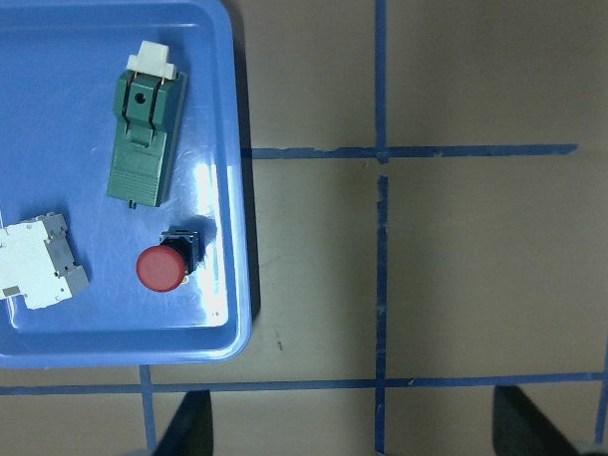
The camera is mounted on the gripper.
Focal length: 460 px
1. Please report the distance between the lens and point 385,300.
458 millimeters
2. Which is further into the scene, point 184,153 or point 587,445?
point 587,445
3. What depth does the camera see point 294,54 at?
413 millimeters
